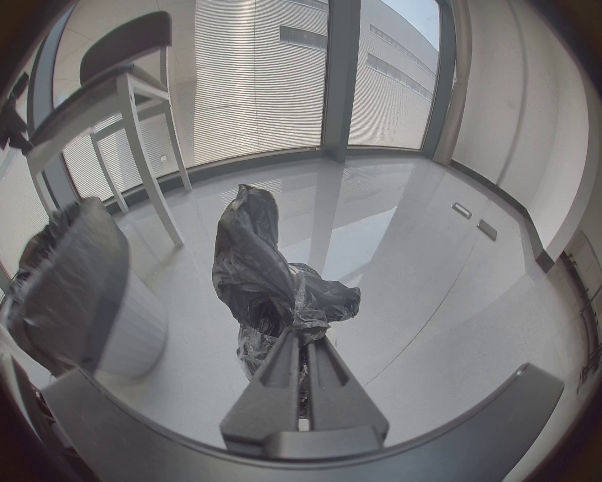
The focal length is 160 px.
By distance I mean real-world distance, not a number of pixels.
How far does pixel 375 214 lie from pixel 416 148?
1726 mm

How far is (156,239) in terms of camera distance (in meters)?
0.41

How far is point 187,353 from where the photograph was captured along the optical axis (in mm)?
215

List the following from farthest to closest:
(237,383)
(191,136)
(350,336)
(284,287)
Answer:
(191,136)
(350,336)
(237,383)
(284,287)

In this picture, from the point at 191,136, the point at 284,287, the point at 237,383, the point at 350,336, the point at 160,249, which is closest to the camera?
the point at 284,287

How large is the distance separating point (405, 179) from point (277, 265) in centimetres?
105.8

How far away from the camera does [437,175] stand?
1021mm

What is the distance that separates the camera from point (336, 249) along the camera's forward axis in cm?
40.9

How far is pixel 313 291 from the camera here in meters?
0.08

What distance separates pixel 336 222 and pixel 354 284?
0.700ft

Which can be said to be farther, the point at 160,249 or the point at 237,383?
the point at 160,249

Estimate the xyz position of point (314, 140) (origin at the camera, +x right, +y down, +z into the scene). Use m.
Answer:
(0.090, -0.636, 0.921)

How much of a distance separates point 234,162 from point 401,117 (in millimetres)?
1475

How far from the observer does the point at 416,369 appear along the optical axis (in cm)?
19.9

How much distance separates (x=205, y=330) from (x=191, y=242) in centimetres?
26.1

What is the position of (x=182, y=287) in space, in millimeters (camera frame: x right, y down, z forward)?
(-267, 104, 307)

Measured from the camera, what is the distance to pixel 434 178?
37.70 inches

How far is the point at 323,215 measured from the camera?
1.680 feet

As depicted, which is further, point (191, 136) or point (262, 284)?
point (191, 136)

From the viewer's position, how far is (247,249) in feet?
0.26

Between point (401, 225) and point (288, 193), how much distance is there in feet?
1.40

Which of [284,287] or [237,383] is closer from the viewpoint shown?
[284,287]

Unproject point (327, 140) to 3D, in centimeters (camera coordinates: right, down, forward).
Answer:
(16.7, -62.1, 89.8)
